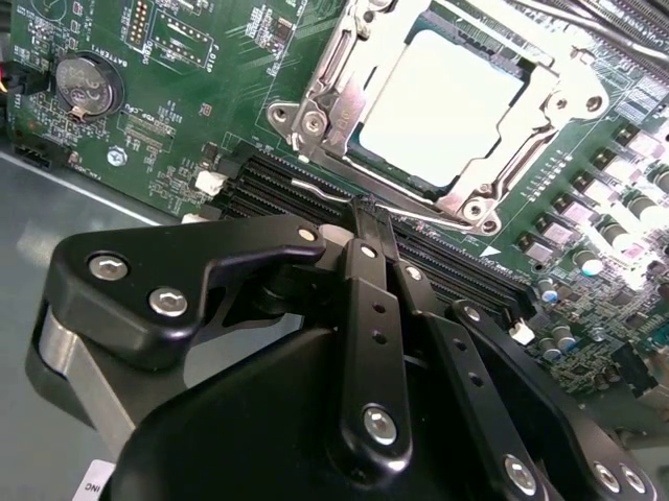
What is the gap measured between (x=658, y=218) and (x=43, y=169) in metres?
0.240

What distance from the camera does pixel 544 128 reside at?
143 millimetres

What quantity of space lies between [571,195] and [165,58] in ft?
0.517

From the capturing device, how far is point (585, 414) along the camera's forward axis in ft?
0.313

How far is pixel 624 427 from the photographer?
0.644 ft

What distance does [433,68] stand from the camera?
0.432ft

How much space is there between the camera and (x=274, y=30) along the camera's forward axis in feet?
0.448

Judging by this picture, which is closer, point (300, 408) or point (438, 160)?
point (300, 408)

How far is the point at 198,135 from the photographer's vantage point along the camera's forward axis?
159 millimetres

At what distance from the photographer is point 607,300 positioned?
18.6 cm

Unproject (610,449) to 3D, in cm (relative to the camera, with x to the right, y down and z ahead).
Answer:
(6.0, 4.3, 8.8)

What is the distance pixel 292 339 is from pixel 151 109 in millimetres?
116

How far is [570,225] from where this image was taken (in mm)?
164

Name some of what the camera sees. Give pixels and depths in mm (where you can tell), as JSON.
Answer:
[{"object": "board", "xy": [189, 125], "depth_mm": 157}, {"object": "cpu", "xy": [439, 99], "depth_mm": 137}, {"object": "cover", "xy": [528, 116], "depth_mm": 139}, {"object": "thin wire lever", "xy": [305, 185]}]

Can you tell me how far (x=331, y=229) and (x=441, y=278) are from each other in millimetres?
71

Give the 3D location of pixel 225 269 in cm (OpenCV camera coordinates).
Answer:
(-2.4, 0.5, 9.2)

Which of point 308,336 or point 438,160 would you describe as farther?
point 438,160
